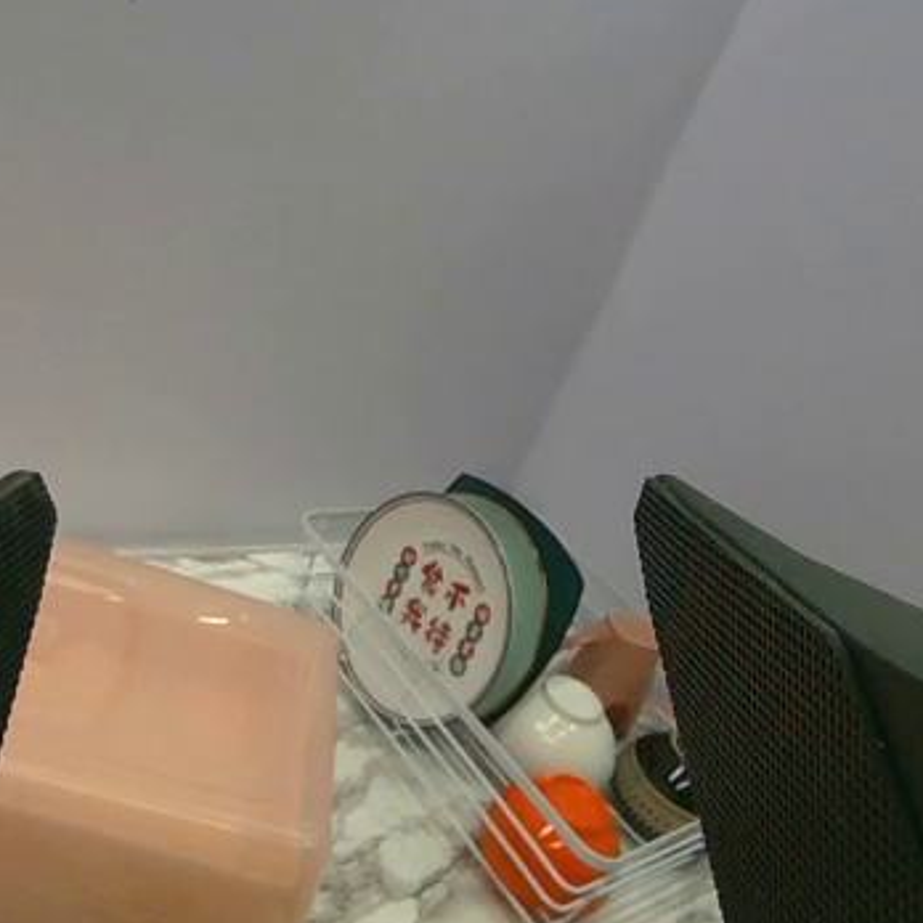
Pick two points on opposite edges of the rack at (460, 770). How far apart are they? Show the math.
Real span ≈ 42.5 cm
Edges: (304, 587), (649, 913)
Apparent span = √((649 − 304)² + (913 − 587)²) = 475 px
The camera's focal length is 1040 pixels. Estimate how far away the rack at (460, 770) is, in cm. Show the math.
Distance = focal length × real span / apparent span = 1040 × 42.5 / 475 = 93.1 cm
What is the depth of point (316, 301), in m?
0.985
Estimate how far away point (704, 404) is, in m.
1.093
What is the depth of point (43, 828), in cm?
46.8
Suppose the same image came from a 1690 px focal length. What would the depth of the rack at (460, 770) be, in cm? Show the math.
Distance = focal length × real span / apparent span = 1690 × 42.5 / 475 = 151.2 cm
